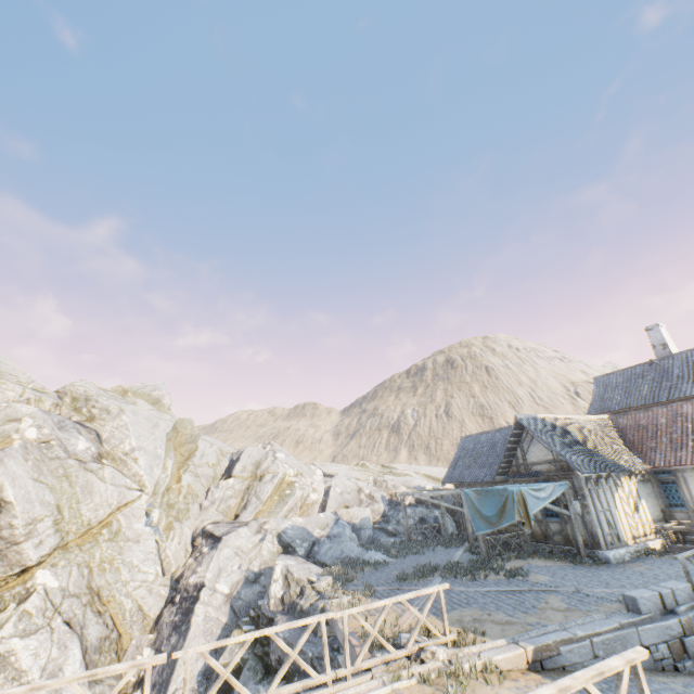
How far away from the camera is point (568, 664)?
7.77m

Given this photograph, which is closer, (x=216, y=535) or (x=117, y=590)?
(x=117, y=590)

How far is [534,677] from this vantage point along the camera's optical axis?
283 inches

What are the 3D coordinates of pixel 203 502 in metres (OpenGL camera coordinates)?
(-9.16, -9.92, -22.12)

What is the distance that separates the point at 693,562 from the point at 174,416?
28192mm

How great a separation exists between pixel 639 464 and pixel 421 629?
15.0m

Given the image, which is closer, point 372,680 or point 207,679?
point 372,680

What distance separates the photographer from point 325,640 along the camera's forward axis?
6973mm

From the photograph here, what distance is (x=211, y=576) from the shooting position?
17.2 meters

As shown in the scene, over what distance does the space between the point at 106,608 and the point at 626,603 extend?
19551 mm

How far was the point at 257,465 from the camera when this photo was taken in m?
25.5

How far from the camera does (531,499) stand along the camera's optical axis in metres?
14.4

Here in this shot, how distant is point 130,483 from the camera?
19109 millimetres

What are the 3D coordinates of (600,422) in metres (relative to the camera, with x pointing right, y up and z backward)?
(14.79, -4.40, -20.27)

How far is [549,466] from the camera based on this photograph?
17125 mm

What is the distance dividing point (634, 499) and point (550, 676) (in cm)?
1291

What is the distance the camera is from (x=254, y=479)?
79.3 ft

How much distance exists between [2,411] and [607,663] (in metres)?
24.0

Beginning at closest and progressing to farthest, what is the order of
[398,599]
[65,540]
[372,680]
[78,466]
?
[372,680] < [398,599] < [65,540] < [78,466]

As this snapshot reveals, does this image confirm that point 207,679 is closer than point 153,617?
Yes

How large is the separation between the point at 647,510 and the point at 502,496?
7762mm

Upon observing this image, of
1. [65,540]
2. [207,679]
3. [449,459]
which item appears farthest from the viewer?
[449,459]

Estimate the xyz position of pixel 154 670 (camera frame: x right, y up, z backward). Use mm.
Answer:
(-7861, -13220, -14172)
